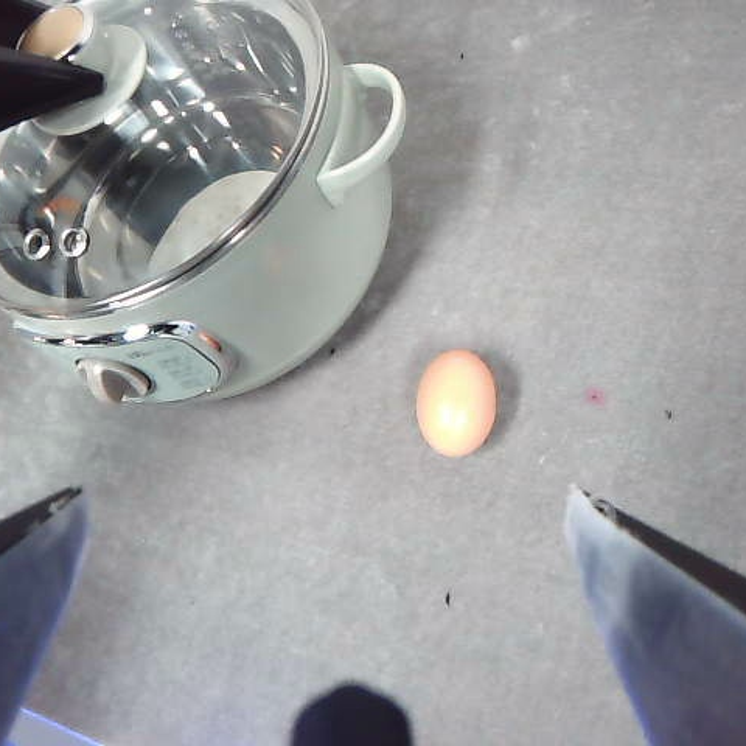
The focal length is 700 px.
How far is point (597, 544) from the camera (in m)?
0.122
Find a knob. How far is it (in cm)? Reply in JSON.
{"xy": [115, 381], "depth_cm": 37.3}
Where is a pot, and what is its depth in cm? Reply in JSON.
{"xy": [177, 232], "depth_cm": 49.0}
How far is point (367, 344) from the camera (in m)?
0.439
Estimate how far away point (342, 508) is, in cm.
40.2
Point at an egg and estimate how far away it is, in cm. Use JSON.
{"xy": [457, 392], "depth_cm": 36.7}
